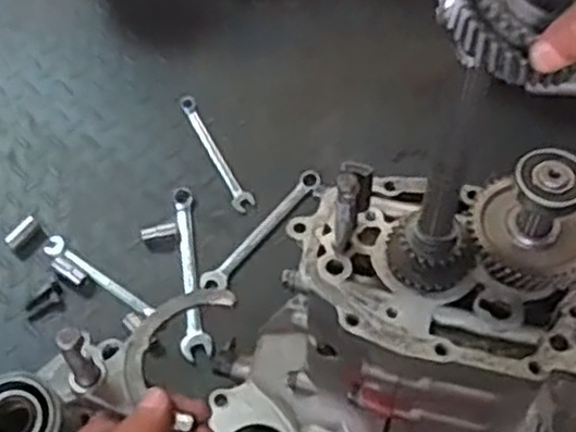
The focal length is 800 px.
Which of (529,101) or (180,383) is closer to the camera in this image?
(180,383)

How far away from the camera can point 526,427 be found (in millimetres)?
622

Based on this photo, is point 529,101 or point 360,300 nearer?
point 360,300

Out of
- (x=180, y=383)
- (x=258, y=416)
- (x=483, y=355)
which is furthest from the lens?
(x=180, y=383)

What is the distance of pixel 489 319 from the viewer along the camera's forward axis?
19.41 inches

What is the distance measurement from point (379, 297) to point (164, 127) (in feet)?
1.576

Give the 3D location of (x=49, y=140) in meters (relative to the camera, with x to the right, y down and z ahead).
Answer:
(-0.276, -0.087, 0.909)

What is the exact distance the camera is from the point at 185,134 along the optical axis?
0.911m

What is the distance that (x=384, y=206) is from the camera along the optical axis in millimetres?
542

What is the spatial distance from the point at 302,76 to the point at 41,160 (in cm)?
31.7

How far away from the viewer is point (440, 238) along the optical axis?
48.1cm

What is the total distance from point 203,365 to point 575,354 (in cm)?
41.7

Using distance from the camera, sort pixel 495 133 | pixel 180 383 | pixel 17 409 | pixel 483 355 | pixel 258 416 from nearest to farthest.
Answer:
pixel 483 355
pixel 17 409
pixel 258 416
pixel 180 383
pixel 495 133

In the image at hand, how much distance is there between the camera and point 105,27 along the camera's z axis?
971 millimetres

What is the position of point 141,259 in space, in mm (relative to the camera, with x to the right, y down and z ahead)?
(-157, 46, 843)

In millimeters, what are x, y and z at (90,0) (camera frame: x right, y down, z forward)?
(-246, -270, 988)

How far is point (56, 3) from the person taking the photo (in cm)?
99.1

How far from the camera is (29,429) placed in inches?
23.32

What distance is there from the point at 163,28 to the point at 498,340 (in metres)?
0.632

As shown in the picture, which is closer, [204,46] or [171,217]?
[171,217]

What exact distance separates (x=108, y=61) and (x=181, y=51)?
0.089 m

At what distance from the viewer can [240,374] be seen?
71.3 cm

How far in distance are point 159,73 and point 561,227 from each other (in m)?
0.585
